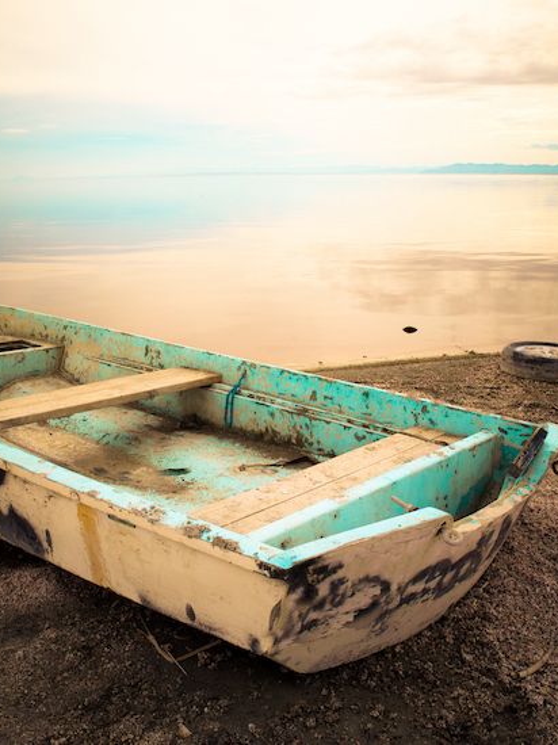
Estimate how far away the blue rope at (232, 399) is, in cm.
443.4
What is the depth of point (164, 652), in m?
2.81
